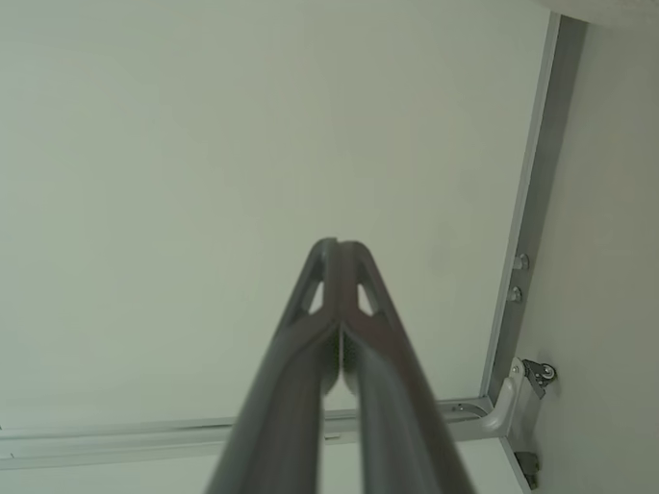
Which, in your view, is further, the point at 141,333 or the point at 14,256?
the point at 141,333

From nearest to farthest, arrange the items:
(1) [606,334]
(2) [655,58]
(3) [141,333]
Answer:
1. (2) [655,58]
2. (1) [606,334]
3. (3) [141,333]

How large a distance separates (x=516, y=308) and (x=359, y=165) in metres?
0.52

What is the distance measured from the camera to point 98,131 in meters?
0.78

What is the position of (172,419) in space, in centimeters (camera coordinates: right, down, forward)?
(-36.9, 40.6, 112.8)

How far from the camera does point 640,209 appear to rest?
69.0 centimetres

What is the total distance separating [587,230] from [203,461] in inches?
35.40

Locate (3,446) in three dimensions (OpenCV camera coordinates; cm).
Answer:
(-74.5, 45.7, 107.8)

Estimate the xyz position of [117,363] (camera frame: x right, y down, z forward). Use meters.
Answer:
(-0.461, 0.255, 1.035)

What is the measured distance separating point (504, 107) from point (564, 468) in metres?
0.72

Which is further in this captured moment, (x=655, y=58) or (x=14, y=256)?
(x=14, y=256)

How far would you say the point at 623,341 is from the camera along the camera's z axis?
2.470 ft

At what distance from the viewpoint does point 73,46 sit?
709mm

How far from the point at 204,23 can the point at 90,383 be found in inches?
32.03

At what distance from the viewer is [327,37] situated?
73.4 centimetres

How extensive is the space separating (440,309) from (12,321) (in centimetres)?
89.2

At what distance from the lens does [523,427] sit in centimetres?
105.8

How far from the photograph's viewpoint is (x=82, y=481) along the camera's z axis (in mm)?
1000

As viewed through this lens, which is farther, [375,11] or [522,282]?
[522,282]

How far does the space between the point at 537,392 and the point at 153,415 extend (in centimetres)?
84.6

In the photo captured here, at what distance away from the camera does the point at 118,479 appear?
100.7 centimetres

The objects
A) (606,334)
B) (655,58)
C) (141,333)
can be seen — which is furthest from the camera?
(141,333)

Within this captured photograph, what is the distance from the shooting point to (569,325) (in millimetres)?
900
